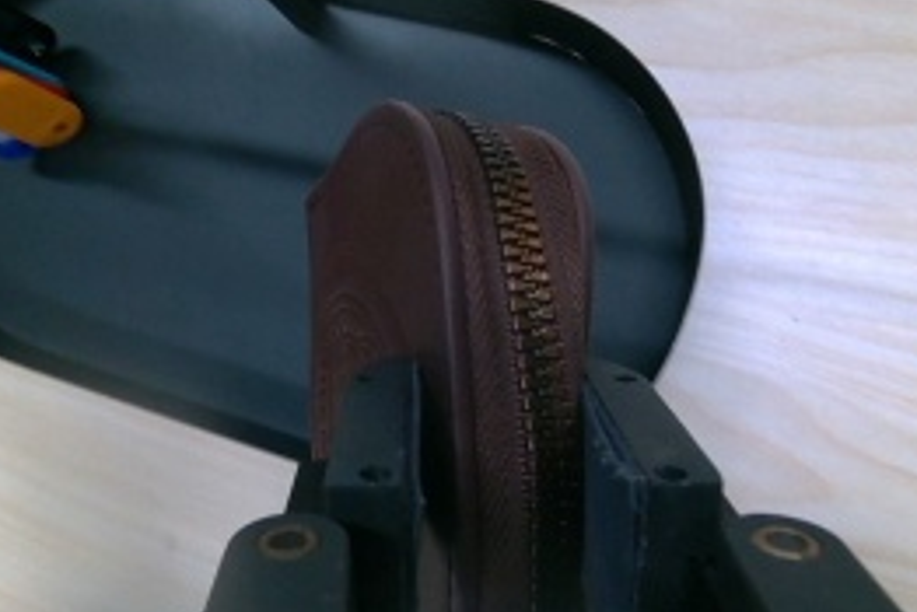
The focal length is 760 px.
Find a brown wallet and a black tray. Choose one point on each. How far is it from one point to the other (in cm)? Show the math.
Brown wallet: pixel (453, 225), depth ≈ 9.8 cm
Black tray: pixel (99, 260), depth ≈ 27.9 cm
Gap in the image plane ≈ 12.5 cm
Depth gap = 27.9 − 9.8 = 18.1 cm
Total distance = √(gap in the image plane² + depth gap²) = √(12.5² + 18.1²) = 22.0 cm
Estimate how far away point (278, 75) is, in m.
0.26
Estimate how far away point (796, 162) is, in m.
0.23
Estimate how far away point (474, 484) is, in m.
0.09
